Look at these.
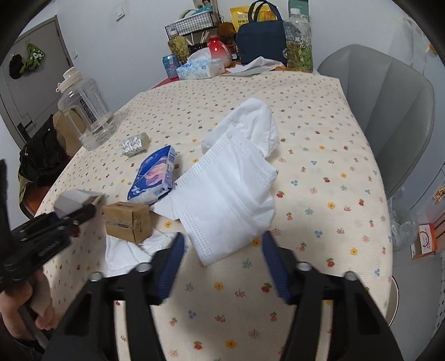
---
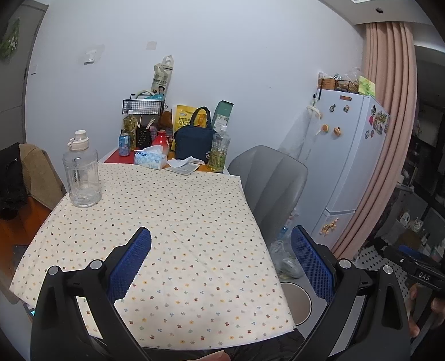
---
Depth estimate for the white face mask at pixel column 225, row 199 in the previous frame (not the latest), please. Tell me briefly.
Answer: Close to 15.0 cm.
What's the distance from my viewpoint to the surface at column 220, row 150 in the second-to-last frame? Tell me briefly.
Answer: Maybe 16.1 cm.
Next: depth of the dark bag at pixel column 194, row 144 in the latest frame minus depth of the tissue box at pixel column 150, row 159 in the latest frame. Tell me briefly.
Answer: 15.1 cm more distance.
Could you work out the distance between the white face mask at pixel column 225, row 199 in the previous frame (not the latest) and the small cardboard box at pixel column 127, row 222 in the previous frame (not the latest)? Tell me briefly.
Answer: Roughly 9.1 cm in a straight line.
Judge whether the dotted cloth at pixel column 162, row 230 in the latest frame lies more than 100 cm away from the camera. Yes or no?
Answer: No.
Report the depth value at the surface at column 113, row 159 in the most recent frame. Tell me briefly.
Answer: The depth is 77.7 cm.
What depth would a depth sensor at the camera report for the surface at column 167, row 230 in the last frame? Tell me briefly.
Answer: 46.3 cm from the camera.
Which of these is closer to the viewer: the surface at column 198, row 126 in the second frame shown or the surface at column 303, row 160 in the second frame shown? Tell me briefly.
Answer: The closer one is the surface at column 198, row 126 in the second frame shown.
